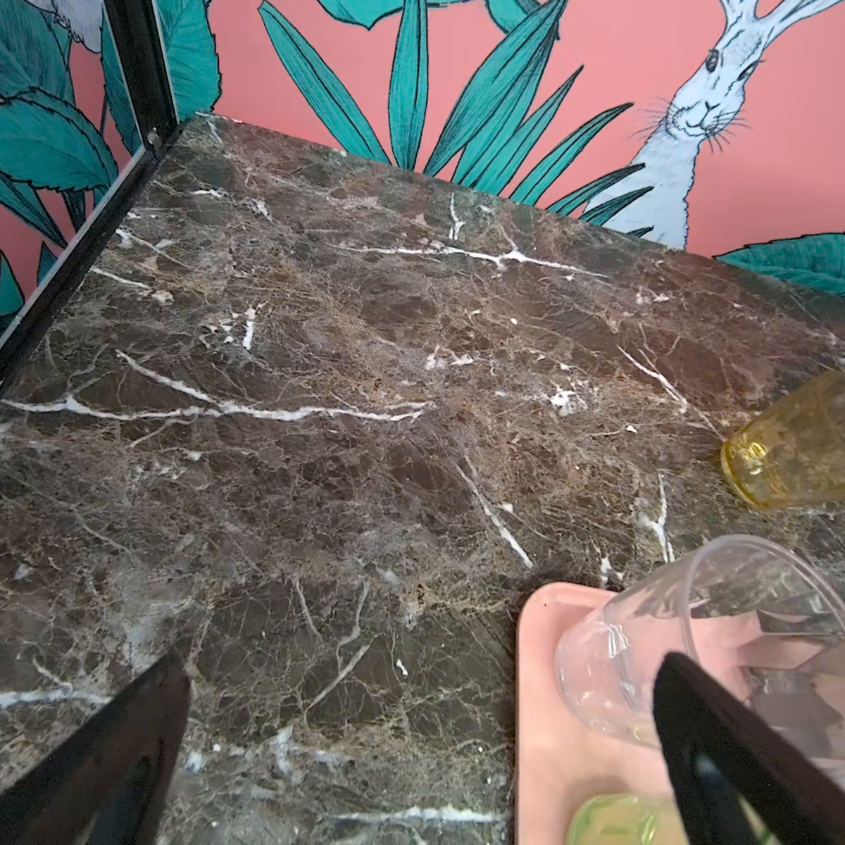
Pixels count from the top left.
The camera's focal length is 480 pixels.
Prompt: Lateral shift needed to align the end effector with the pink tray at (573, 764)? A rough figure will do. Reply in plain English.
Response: Laterally, the pink tray at (573, 764) lies away from the gripper tips by 9cm right.

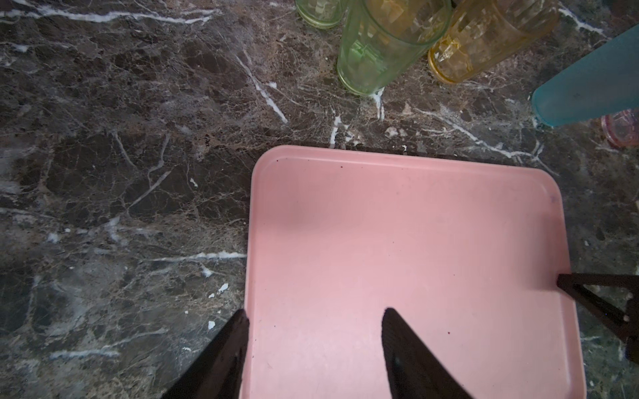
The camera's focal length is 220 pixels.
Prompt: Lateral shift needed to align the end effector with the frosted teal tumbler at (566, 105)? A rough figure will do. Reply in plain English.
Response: Laterally, the frosted teal tumbler at (566, 105) lies away from the gripper tips by 32cm right.

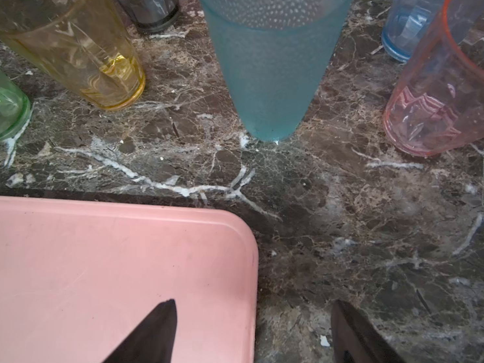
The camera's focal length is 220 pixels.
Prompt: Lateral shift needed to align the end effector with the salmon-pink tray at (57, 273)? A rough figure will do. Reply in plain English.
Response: Laterally, the salmon-pink tray at (57, 273) lies away from the gripper tips by 16cm left.

